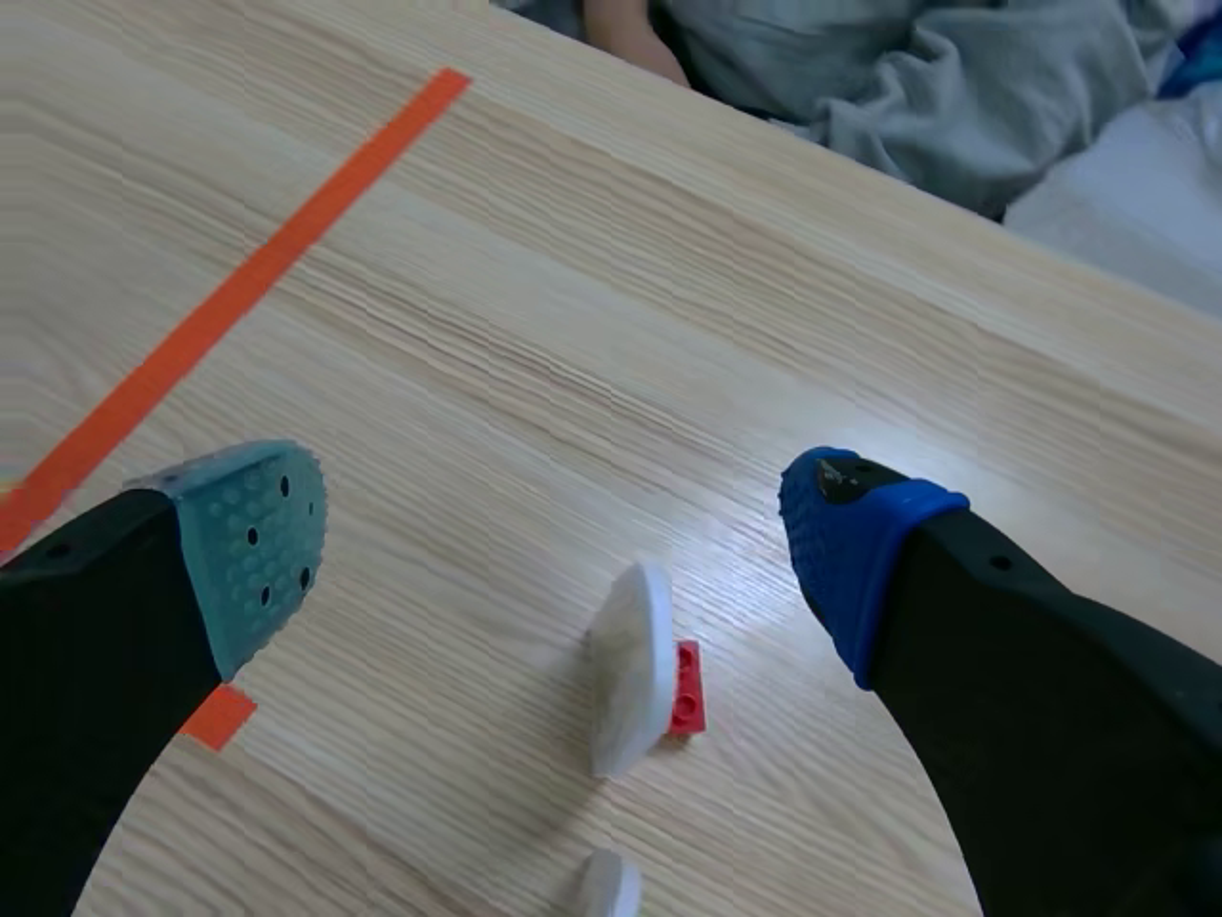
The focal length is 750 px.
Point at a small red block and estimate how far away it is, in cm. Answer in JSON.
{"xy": [690, 688], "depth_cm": 27.8}
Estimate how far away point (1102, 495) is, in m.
0.346
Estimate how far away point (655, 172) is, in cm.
40.5
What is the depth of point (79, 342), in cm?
32.4
